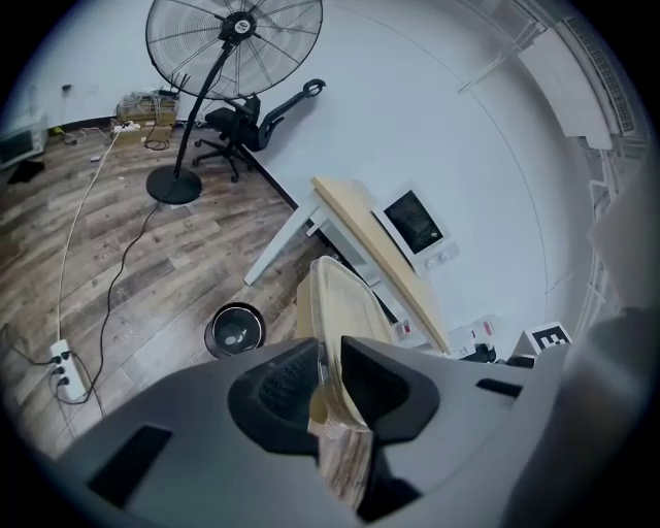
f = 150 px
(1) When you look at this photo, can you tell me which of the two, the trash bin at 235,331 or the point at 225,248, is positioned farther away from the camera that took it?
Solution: The point at 225,248.
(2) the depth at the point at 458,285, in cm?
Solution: 164.7 cm.
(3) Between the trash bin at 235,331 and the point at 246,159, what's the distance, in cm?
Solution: 197.0 cm.
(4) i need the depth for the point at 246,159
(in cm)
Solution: 162.2 cm.
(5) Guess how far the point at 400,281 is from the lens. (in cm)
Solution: 55.4 cm.
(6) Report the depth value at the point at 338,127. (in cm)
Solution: 133.3 cm.
